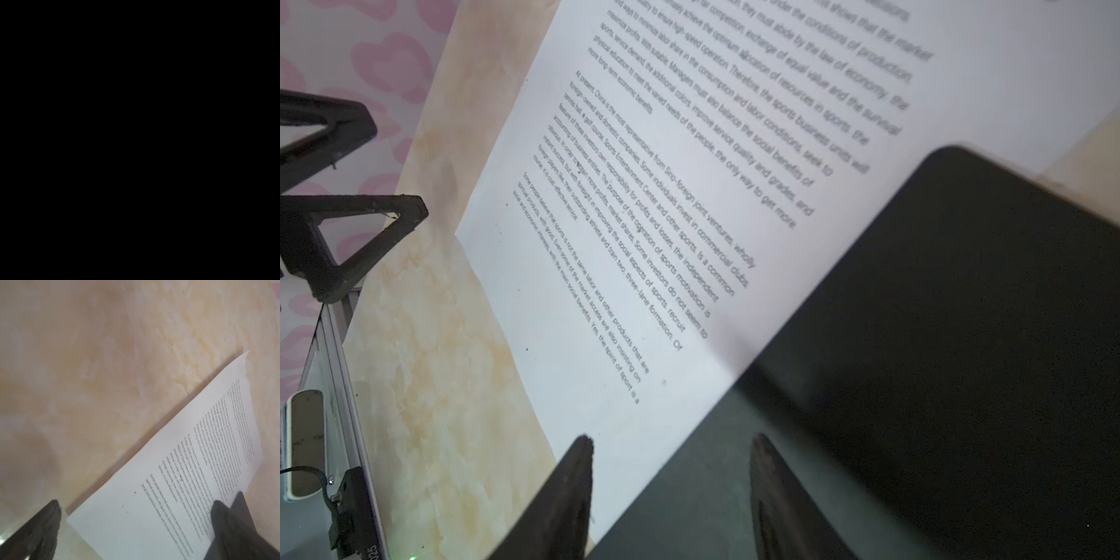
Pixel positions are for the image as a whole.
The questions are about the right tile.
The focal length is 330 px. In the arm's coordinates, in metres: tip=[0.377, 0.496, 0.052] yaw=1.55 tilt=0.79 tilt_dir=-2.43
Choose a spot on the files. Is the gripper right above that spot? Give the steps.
Files: pixel (659, 172)
Going straight down, the gripper lands at: (717, 415)
Error right in the image ≈ -0.026 m
Error up in the image ≈ 0.092 m
Image right, in the arm's axes = (cos(yaw), sin(yaw)) = (cos(1.55), sin(1.55)) = (0.021, 1.000)
Image up, in the arm's axes = (-sin(yaw), cos(yaw)) = (-1.000, 0.021)
Move = error right × image right + error up × image up = -0.026 × (0.021, 1.000) + 0.092 × (-1.000, 0.021) = (-0.093, -0.024) m
New position = tip + move = (0.377, 0.496) + (-0.093, -0.024) = (0.284, 0.472) m
Distance to move = √((-0.093)² + (-0.024)²) = 0.096 m
Lined up (within 0.02 m)? 0.096 ≥ 0.02, so no
